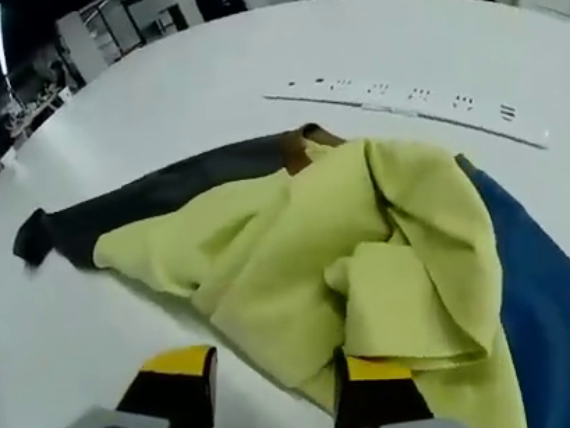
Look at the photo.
In this image, the depth of the spot at pixel [169, 135] is roughly 13.1 inches.
In this image, the depth of the spot at pixel [81, 70] is roughly 162.2 inches.
In this image, the depth of the spot at pixel [337, 9] is roughly 21.0 inches.
In this image, the depth of the spot at pixel [317, 71] is roughly 12.8 inches.
In this image, the depth of the spot at pixel [78, 141] is roughly 20.0 inches.
In this image, the depth of the spot at pixel [222, 243] is roughly 6.1 inches.
The distance from the camera to the spot at pixel [379, 212] comes out to 5.1 inches.
In the real scene, the spot at pixel [337, 9] and the spot at pixel [169, 135] are separated by 19.2 inches, point to point.
